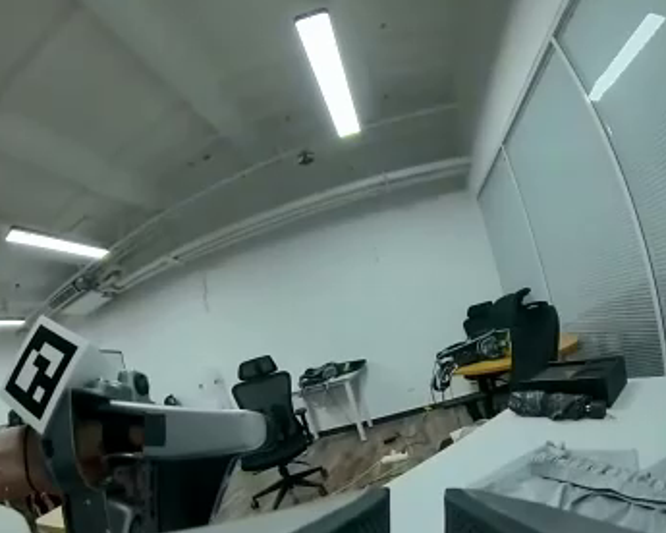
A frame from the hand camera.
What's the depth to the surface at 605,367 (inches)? 19
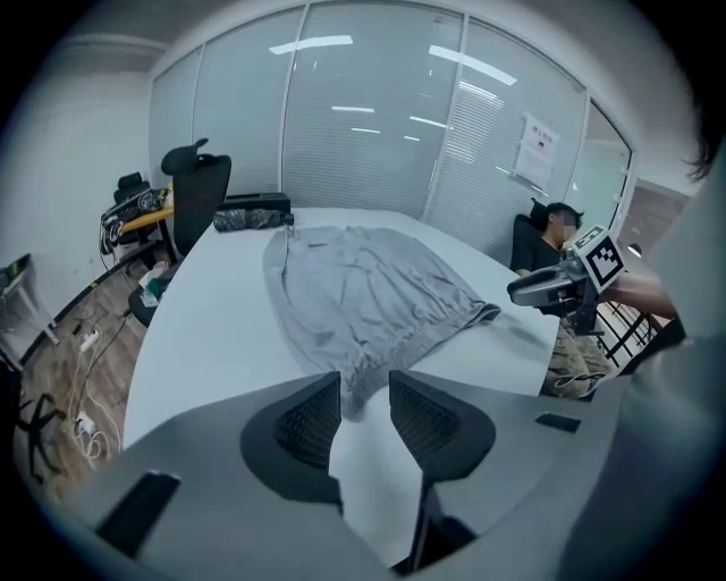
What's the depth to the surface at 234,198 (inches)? 22
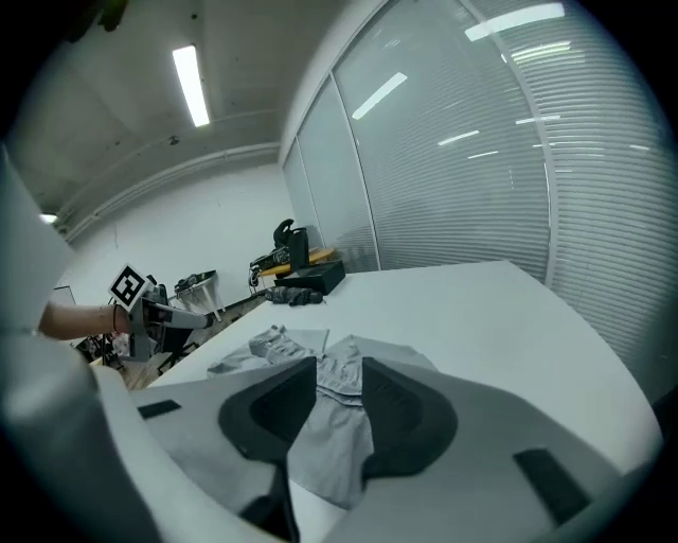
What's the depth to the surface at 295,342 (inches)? 14
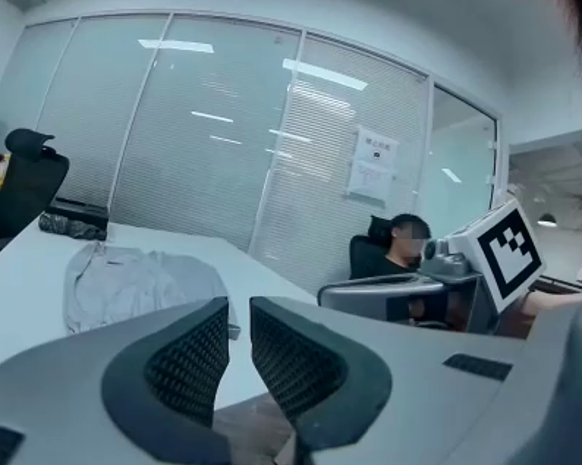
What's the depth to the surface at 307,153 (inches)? 56
